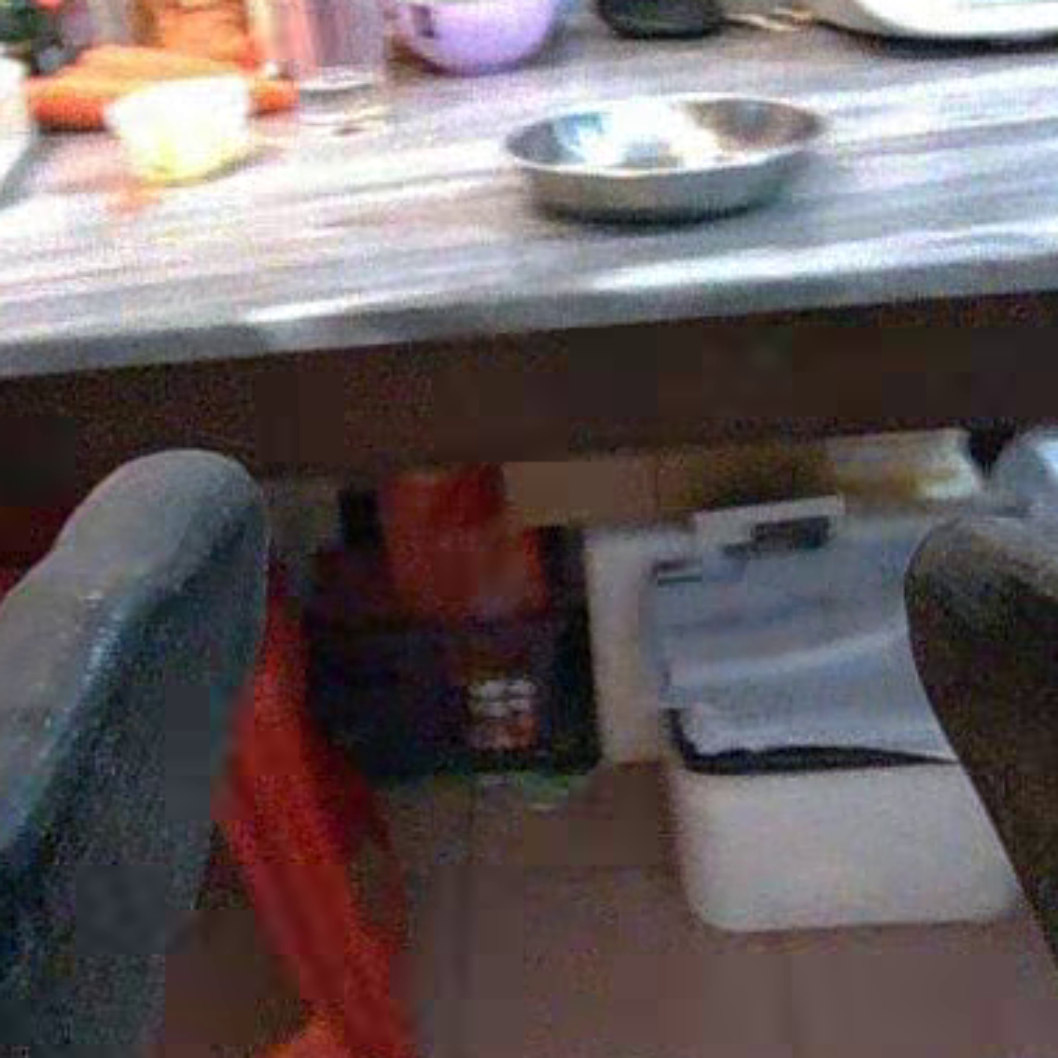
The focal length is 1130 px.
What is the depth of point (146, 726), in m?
0.07
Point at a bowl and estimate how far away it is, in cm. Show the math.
Location: (614, 141)
Endpoints: (513, 158), (807, 158)
Apparent size = 807 − 513 = 294 px
True size ≈ 14.2 cm
Depth = focal length × true size ÷ apparent size = 1130 × 14.2 ÷ 294 = 54.6 cm
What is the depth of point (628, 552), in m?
1.05
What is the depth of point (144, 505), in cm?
8.6
